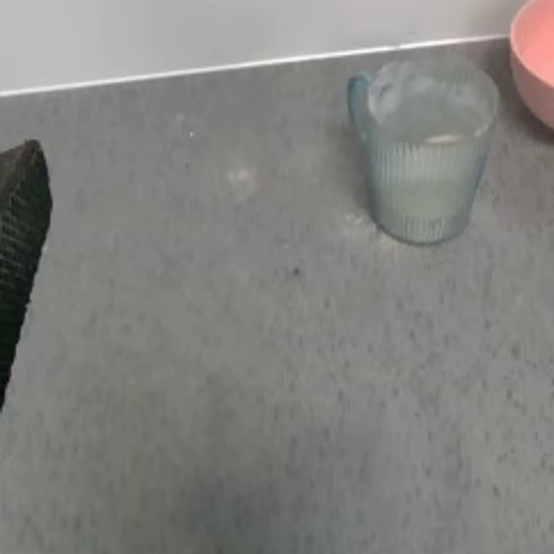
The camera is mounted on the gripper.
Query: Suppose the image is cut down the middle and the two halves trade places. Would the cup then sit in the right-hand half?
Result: No
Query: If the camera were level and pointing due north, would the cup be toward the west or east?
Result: East
